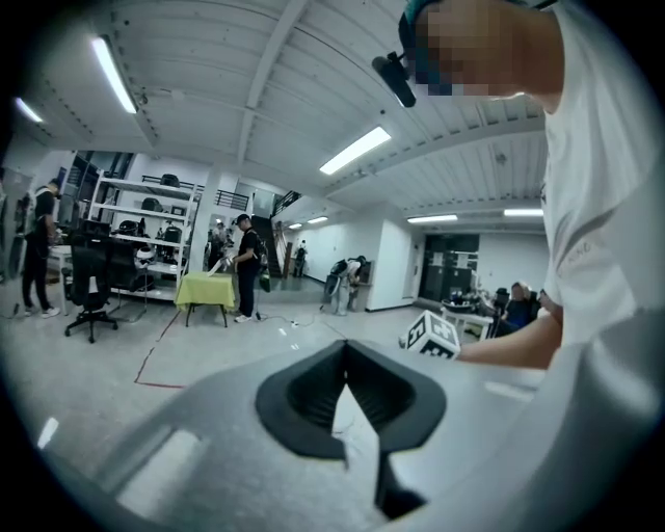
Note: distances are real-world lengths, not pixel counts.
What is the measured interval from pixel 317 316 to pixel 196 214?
10.270ft

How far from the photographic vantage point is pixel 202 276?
1.748 metres

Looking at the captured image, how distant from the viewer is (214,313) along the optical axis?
7.122ft

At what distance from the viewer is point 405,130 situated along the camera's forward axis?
160.0 cm

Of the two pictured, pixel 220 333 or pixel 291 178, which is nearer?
pixel 220 333

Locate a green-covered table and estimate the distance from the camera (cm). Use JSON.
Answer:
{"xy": [204, 291], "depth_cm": 163.6}

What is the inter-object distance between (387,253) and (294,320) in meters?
2.825

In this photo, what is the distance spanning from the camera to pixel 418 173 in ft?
8.141

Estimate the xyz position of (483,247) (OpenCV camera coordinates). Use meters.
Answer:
(4.459, -0.494, 3.750)

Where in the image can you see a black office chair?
(87, 287)

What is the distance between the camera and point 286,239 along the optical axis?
235.23 inches

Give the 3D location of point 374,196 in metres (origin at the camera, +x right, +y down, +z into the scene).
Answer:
(0.965, -1.759, 3.858)

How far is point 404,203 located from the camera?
387.4 centimetres

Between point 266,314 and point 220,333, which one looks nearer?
point 220,333

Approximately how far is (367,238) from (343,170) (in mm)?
1895

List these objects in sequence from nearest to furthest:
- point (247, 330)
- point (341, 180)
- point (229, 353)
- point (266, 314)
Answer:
point (229, 353), point (247, 330), point (266, 314), point (341, 180)

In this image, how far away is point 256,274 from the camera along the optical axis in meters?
2.320

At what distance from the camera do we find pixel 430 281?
16.547 feet

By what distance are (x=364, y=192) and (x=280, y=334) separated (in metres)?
3.614
